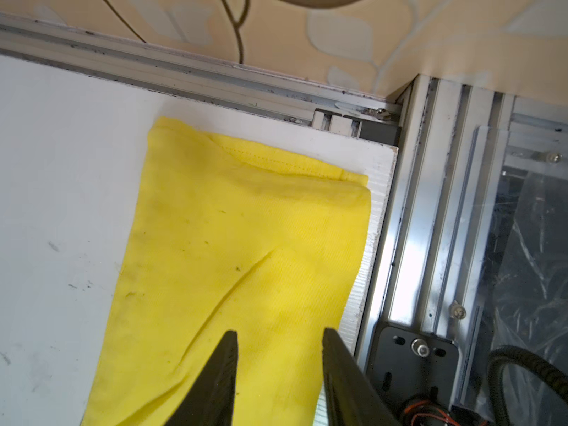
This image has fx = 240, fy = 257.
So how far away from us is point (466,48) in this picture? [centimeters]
18.9 centimeters
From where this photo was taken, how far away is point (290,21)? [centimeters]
20.6 centimeters
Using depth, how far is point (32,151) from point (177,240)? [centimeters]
18.1 centimeters
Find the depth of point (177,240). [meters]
0.232 meters
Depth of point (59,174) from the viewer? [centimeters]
24.1 centimeters
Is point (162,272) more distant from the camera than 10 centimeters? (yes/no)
yes
